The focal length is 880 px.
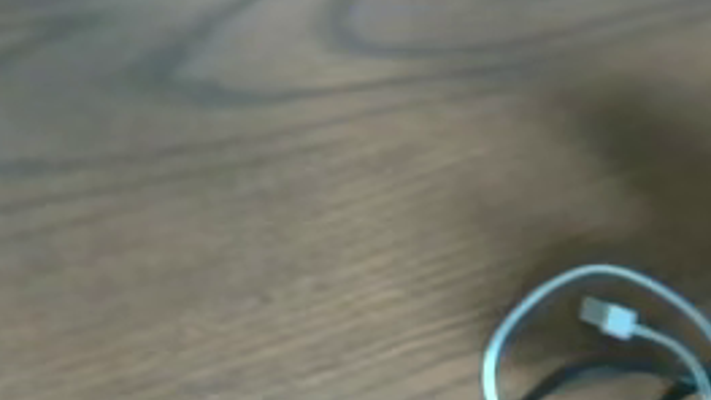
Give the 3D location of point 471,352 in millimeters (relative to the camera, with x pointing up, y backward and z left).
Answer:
(-71, -402, -54)

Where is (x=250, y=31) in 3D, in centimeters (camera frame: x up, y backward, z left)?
(8.1, -44.0, 5.1)

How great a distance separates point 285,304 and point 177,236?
57mm

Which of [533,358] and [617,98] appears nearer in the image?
[533,358]

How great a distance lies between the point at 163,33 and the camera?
0.432 metres

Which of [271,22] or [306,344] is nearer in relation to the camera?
[306,344]

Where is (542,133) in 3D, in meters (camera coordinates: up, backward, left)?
(0.033, -0.448, -0.095)

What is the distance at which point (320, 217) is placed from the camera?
1.354 feet

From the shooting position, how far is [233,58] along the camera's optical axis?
0.434m

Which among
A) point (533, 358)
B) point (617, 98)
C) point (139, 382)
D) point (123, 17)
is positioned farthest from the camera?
point (617, 98)

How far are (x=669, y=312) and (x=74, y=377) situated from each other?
279mm

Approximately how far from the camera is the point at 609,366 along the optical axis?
16.10 inches

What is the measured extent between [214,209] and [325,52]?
9.9 centimetres

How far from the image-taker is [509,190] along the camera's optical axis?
0.434 meters

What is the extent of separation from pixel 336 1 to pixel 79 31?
0.125m

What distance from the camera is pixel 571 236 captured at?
43.1 centimetres

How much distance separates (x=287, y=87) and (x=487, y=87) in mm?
102

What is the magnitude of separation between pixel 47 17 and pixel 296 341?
19.2cm

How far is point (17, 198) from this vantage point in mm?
393

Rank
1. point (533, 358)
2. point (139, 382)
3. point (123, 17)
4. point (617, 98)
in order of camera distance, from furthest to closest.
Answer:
1. point (617, 98)
2. point (123, 17)
3. point (533, 358)
4. point (139, 382)

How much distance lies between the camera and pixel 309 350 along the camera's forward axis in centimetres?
39.0

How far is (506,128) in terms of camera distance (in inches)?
17.56

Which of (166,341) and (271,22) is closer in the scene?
(166,341)
